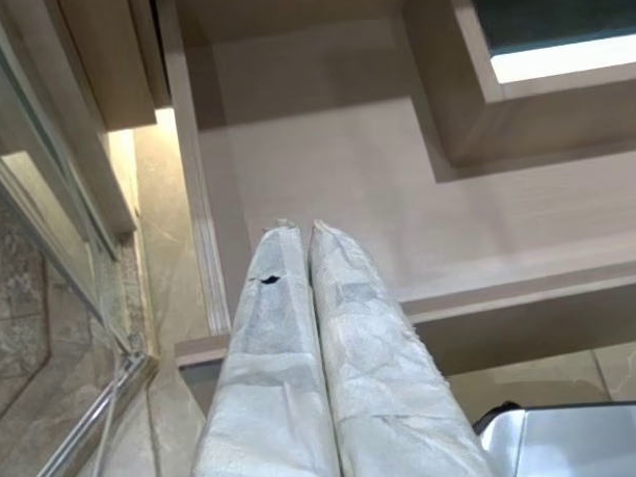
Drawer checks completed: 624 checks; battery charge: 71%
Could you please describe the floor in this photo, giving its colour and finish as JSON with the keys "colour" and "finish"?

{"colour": "beige", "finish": "tiled"}

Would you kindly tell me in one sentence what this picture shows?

Two gripper fingers wrapped in worn white material reach over an empty, light wooden open drawer, with a glass panel to the left and a silver object at the lower right.

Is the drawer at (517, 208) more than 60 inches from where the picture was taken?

No

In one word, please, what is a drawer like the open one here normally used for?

Storage

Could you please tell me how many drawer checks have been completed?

624 checks

